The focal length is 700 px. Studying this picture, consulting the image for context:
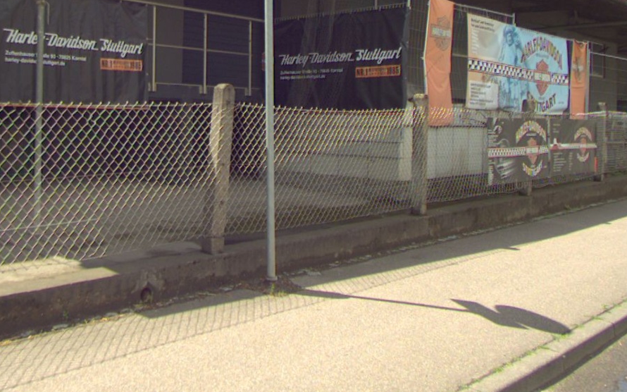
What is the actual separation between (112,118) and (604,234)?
268 inches

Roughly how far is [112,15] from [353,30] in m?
3.42

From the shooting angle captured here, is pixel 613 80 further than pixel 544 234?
Yes

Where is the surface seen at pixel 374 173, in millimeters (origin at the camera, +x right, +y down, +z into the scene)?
(796, -311, 10070)

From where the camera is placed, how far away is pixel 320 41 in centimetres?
1033

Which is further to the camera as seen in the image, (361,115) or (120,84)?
(361,115)

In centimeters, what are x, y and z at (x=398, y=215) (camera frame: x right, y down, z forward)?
(83, 17, 767)

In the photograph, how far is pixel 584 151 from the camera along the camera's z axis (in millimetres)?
11681

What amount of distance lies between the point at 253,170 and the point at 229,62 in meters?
2.34

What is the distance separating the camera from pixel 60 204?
25.2 ft

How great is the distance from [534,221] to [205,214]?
4.35 metres

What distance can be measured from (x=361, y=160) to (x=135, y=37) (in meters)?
3.57

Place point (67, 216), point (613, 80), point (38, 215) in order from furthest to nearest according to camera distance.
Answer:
point (613, 80)
point (67, 216)
point (38, 215)

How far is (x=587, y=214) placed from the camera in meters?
10.6

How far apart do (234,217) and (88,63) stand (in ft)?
8.97

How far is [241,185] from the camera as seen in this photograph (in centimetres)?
1025

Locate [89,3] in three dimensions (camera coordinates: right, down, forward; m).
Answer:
(-2.79, -2.32, 8.29)

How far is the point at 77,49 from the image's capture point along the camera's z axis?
8207 millimetres

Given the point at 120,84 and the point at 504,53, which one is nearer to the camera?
the point at 120,84

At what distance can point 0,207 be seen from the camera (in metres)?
7.26

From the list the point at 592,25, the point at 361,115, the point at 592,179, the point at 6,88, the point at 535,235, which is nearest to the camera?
the point at 6,88

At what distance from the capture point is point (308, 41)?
10.3m

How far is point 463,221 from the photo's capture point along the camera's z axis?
862 cm
